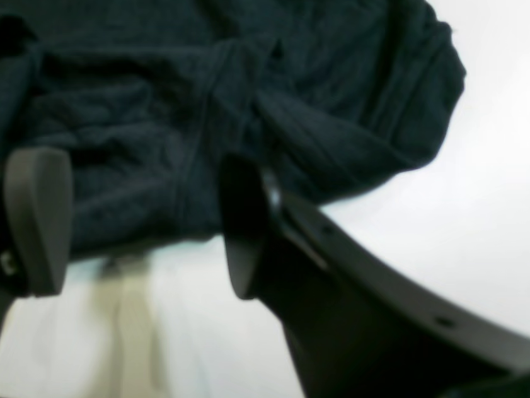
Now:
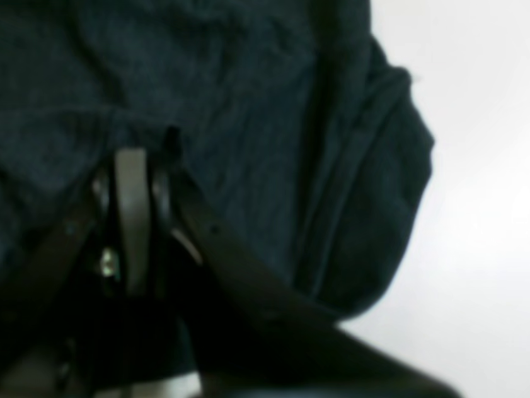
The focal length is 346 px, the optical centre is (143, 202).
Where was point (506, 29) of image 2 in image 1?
out of view
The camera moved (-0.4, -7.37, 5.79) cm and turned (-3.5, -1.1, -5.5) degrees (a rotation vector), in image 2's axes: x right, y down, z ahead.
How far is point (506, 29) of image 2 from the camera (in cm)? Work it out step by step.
Same point in image 1: out of view, so can't triangulate
Depth by eye ≈ 11.4 cm
